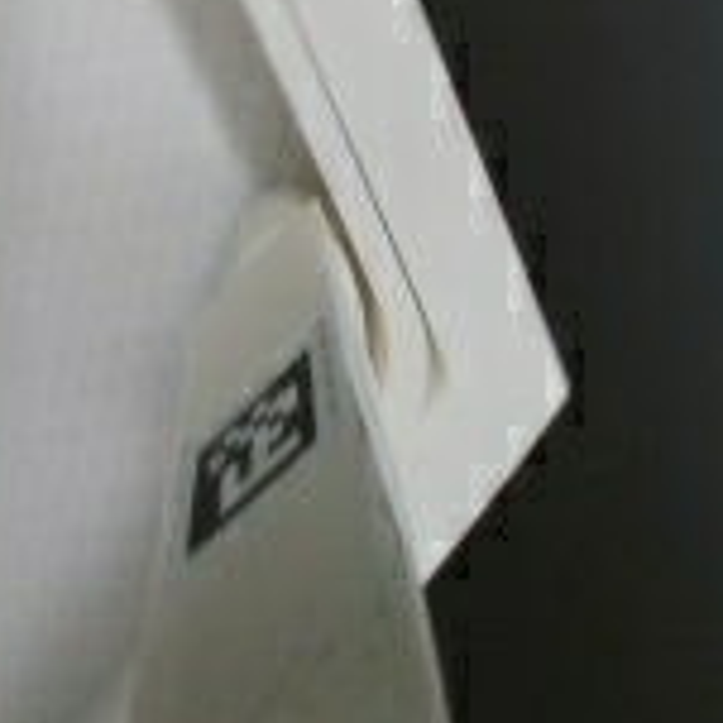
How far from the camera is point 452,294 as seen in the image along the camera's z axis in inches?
6.65

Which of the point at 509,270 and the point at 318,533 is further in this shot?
the point at 509,270

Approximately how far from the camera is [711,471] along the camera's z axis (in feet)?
0.716

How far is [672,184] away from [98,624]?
0.164m

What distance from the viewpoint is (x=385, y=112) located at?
0.160m

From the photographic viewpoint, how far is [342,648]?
2.83 inches

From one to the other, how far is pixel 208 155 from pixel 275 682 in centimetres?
12.0

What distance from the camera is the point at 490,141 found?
0.192 m

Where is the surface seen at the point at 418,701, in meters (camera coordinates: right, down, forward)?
(0.005, 0.017, 0.068)

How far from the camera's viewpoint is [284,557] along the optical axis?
8.7cm

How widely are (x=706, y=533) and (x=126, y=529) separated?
16.2cm

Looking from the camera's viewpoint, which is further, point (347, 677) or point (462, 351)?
point (462, 351)

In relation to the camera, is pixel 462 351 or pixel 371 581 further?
pixel 462 351

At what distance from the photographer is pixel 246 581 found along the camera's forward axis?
8.8cm

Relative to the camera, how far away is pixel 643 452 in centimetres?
21.4

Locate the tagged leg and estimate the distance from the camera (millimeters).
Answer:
[270, 562], 88 millimeters

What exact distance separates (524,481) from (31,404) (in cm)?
13.1

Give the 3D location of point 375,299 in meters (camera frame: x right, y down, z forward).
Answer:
(0.003, -0.008, 0.168)
